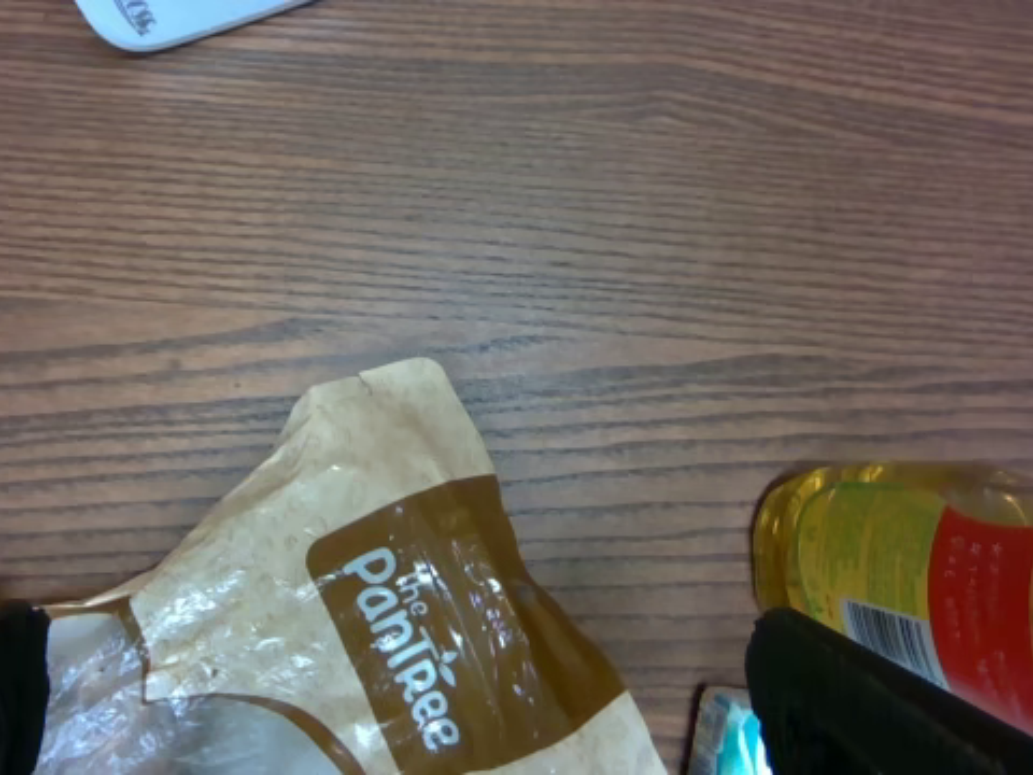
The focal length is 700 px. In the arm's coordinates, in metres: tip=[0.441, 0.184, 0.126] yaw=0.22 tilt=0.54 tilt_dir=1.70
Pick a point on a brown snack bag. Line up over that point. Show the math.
Brown snack bag: at (343, 631)
Where the gripper would land: (396, 554)
Gap right in the picture ≈ -0.013 m
Gap up in the picture ≈ -0.020 m
Picture right, in the arm's axes = (cos(yaw), sin(yaw)) = (cos(0.22), sin(0.22)) = (0.976, 0.218)
Picture up, in the arm's axes = (-sin(yaw), cos(yaw)) = (-0.218, 0.976)
Move = gap right * picture right + gap up * picture up = -0.013 * (0.976, 0.218) + (-0.020) * (-0.218, 0.976) = (-0.008, -0.022) m
Target = tip + move = (0.441, 0.184) + (-0.008, -0.022) = (0.433, 0.162) m
Length of the move = sqrt((-0.008)^2 + (-0.022)^2) = 0.023 m
Already lined up (within 0.02 m)? 0.023 >= 0.02, so no
